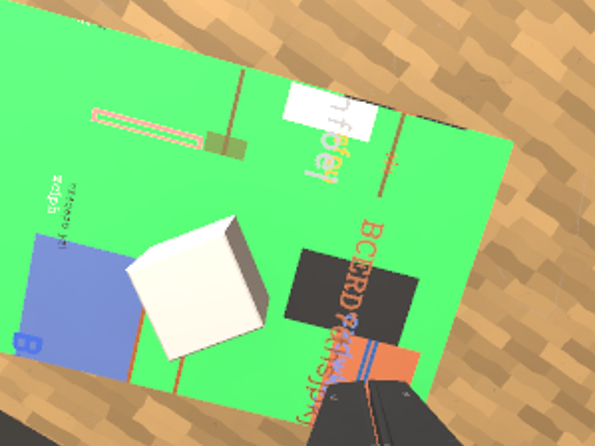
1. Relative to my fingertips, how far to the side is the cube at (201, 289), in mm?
left by 49 millimetres
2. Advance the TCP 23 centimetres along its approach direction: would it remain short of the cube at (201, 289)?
no
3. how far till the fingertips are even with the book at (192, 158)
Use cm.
around 15.3 centimetres
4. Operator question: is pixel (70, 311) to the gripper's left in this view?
yes
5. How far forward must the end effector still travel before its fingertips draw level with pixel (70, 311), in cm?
around 15.0 centimetres
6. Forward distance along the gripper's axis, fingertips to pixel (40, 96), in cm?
around 15.4 centimetres
